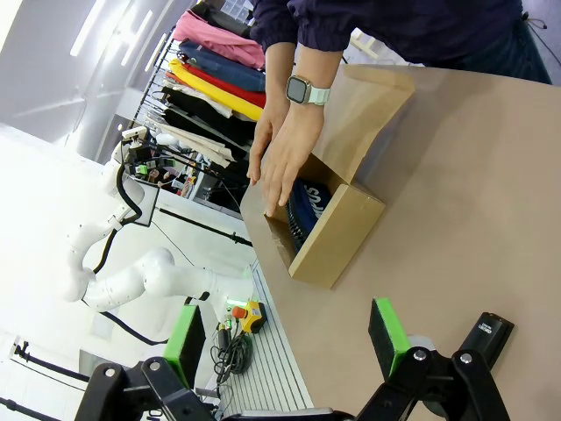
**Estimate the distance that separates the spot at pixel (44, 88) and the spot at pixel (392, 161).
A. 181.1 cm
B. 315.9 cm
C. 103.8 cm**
B

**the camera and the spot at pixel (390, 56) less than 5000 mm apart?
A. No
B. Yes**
B

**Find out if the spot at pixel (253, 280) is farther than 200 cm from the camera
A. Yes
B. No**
B

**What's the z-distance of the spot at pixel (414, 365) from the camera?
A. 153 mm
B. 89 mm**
B

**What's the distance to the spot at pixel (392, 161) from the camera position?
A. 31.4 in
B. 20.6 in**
B

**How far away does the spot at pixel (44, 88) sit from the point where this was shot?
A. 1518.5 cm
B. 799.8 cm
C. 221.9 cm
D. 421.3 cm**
C

